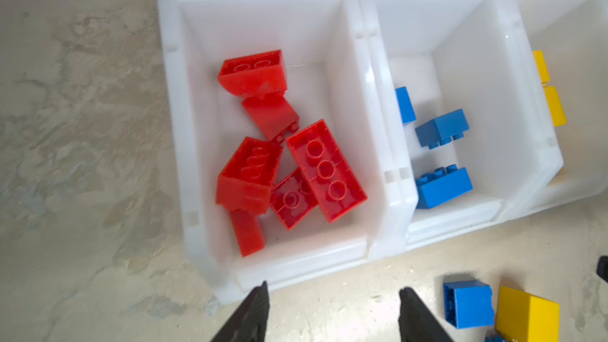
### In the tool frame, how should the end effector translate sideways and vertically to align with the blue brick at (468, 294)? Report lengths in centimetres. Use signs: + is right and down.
[12.0, 10.6]

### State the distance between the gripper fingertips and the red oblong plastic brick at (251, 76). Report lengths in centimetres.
15.1

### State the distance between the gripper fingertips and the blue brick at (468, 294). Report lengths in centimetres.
18.0

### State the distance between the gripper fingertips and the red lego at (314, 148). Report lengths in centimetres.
10.7

